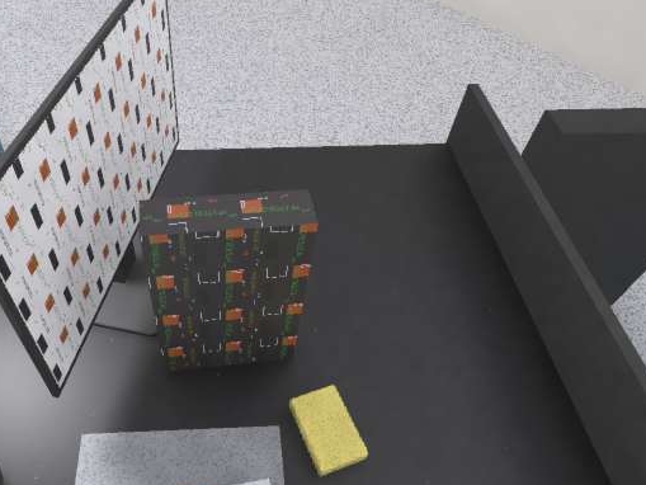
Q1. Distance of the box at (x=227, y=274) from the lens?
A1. That's 637mm.

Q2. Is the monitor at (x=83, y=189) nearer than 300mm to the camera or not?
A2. nope

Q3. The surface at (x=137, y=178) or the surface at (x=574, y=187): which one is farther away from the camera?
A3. Looks like the surface at (x=574, y=187).

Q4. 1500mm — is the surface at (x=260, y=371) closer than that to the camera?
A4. yep

